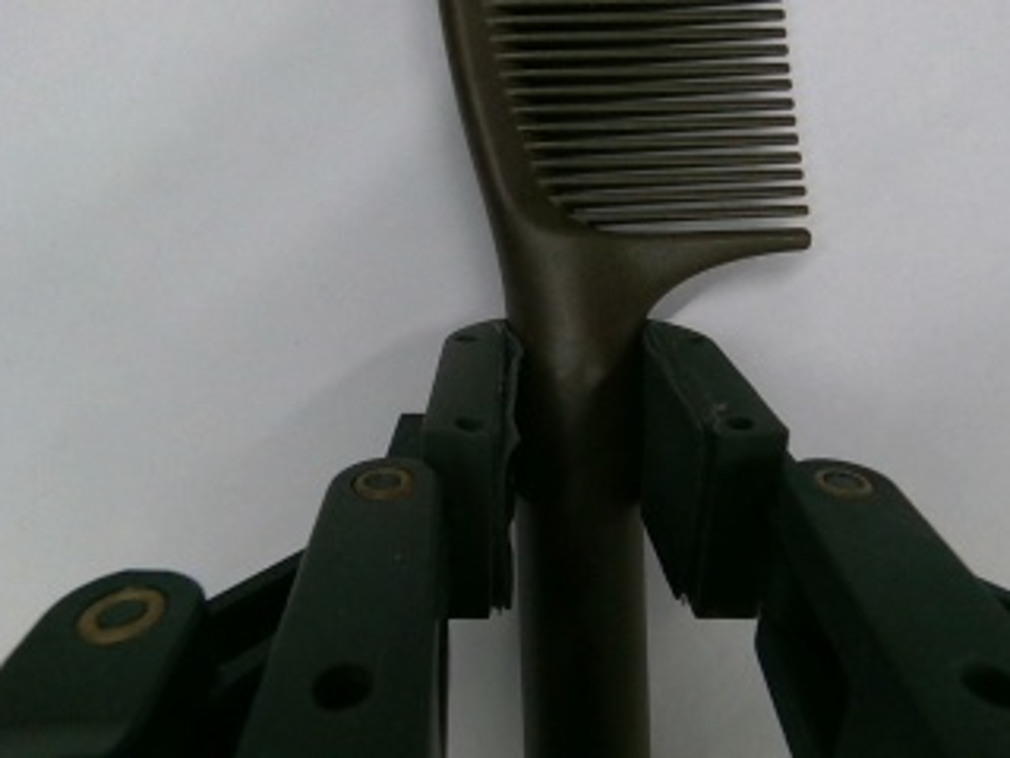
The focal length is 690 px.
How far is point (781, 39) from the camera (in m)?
0.096
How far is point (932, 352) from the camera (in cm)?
10.3
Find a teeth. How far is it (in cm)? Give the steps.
Location: (645, 80)
Edge pixels: (516, 115), (790, 115)
Apparent size = 790 - 516 = 274 px
Physical size ~ 3.8 cm
Distance = focal length * physical size / apparent size = 690 * 3.8 / 274 = 9.6 cm
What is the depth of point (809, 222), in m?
0.103
